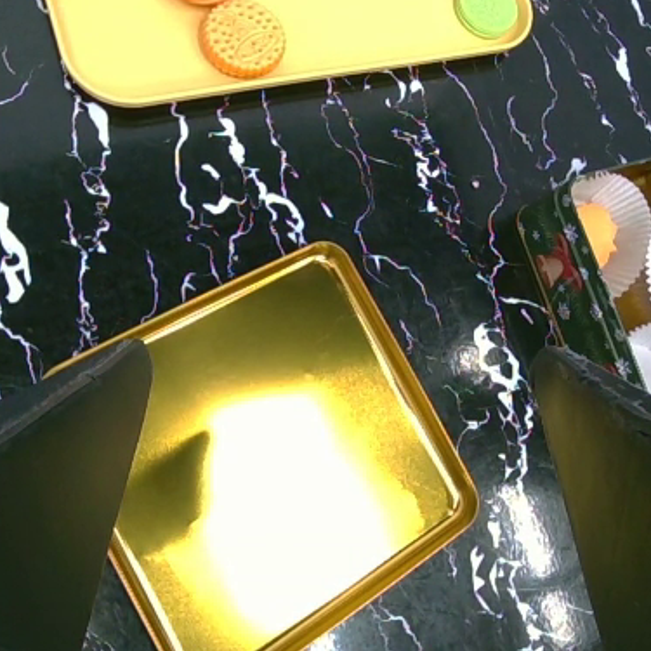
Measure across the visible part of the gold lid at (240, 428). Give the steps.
Actual span ≈ 17.7 cm
Edge pixels: (176, 310), (344, 620)
Span in the image = √((344 - 176)² + (620 - 310)²) = 353 px
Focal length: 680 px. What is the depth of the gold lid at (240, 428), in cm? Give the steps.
Distance from the camera = focal length · actual span / span in the image = 680 · 17.7 / 353 = 34.1 cm
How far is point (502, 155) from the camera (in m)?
0.443
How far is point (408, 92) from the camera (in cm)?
43.1
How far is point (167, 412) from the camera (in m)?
0.338
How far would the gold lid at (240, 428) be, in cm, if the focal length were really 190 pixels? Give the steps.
Distance from the camera = focal length · actual span / span in the image = 190 · 17.7 / 353 = 9.5 cm
